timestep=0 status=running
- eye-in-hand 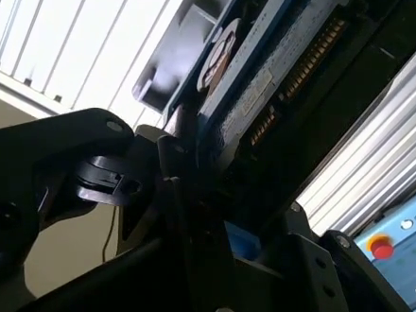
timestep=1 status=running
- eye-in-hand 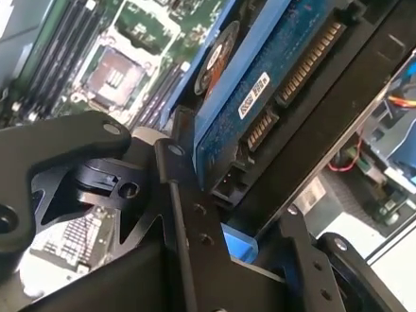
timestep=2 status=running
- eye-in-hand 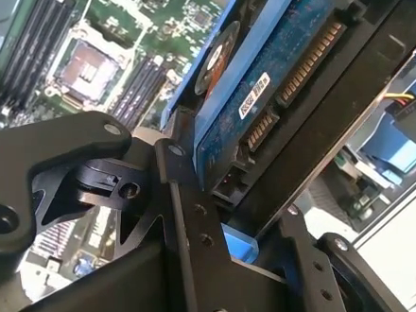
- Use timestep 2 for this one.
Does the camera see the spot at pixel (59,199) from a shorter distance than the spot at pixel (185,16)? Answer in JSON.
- {"estimate": true}
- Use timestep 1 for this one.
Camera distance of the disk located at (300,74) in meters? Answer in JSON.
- {"estimate_m": 0.103}
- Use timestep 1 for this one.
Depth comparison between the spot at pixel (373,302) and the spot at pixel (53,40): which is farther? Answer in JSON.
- {"estimate": "spot at pixel (53,40)"}
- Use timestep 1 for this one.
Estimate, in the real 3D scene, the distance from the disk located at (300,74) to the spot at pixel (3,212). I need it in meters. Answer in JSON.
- {"estimate_m": 0.079}
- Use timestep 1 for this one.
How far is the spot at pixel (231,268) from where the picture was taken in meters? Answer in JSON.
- {"estimate_m": 0.080}
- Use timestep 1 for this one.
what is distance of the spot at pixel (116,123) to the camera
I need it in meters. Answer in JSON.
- {"estimate_m": 0.112}
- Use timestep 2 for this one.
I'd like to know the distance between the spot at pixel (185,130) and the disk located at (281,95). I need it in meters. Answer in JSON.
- {"estimate_m": 0.050}
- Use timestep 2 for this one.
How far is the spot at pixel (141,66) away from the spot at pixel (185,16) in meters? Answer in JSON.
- {"estimate_m": 0.075}
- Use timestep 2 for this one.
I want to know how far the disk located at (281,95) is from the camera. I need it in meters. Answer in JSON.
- {"estimate_m": 0.107}
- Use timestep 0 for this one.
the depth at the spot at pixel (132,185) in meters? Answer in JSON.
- {"estimate_m": 0.111}
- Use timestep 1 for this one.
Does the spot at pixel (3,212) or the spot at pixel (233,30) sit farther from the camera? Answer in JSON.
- {"estimate": "spot at pixel (233,30)"}
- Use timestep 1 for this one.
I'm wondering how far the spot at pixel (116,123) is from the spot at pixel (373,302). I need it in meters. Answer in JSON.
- {"estimate_m": 0.087}
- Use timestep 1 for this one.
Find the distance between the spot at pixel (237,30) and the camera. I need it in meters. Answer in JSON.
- {"estimate_m": 0.164}
